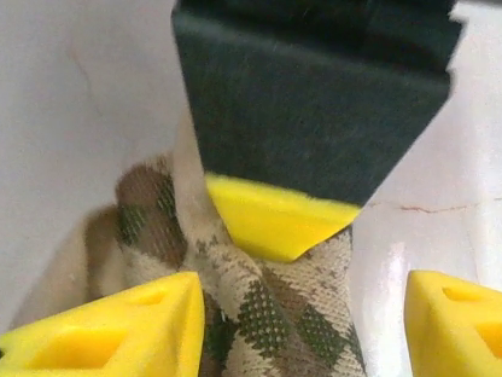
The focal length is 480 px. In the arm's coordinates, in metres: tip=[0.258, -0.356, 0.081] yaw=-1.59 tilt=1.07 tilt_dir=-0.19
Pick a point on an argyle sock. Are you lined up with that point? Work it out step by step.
Argyle sock: at (272, 314)
Spot straight below the gripper: (281, 315)
Error right in the image ≈ -0.002 m
Error up in the image ≈ 0.000 m
Image right, in the arm's axes = (cos(yaw), sin(yaw)) = (cos(-1.59), sin(-1.59)) = (-0.019, -1.000)
Image up, in the arm's axes = (-sin(yaw), cos(yaw)) = (1.000, -0.019)
Move = error right × image right + error up × image up = -0.002 × (-0.019, -1.000) + 0.000 × (1.000, -0.019) = (0.000, 0.002) m
New position = tip + move = (0.258, -0.356) + (0.000, 0.002) = (0.258, -0.354) m
Length of the move = √(0.000² + 0.002²) = 0.002 m
Lined up (within 0.02 m)? 0.002 < 0.02, so yes
